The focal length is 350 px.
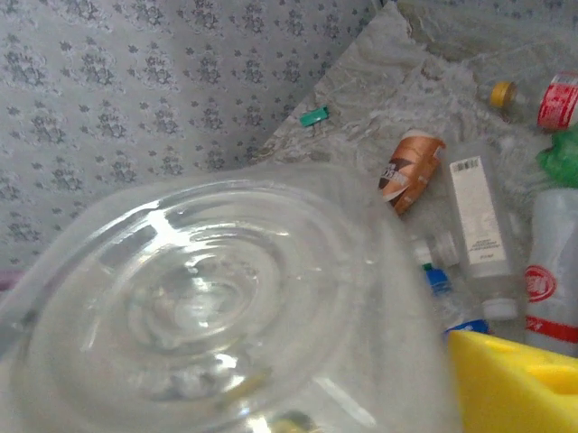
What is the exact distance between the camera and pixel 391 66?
0.605 m

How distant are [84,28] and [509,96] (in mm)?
569

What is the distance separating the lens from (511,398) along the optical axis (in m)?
0.069

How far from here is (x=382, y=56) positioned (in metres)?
0.624

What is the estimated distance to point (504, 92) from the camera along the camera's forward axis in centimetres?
43.5

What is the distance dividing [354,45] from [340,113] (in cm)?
15.8

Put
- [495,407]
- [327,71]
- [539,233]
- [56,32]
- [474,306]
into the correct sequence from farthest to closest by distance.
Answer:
[327,71] → [56,32] → [474,306] → [539,233] → [495,407]

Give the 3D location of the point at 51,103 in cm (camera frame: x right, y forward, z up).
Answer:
(-34.5, 50.3, 16.4)

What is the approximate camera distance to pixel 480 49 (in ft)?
1.731

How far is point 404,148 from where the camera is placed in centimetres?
45.8

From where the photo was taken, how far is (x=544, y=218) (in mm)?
353

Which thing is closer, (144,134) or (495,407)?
(495,407)

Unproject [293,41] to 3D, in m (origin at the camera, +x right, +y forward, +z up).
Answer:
(0.007, 0.661, 0.330)

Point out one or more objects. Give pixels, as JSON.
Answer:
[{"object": "clear bottle", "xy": [209, 299]}]

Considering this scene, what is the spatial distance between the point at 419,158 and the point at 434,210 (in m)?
0.075

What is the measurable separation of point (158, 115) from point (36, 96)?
17.1 centimetres

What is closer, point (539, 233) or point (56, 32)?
point (539, 233)

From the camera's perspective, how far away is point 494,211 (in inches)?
14.77
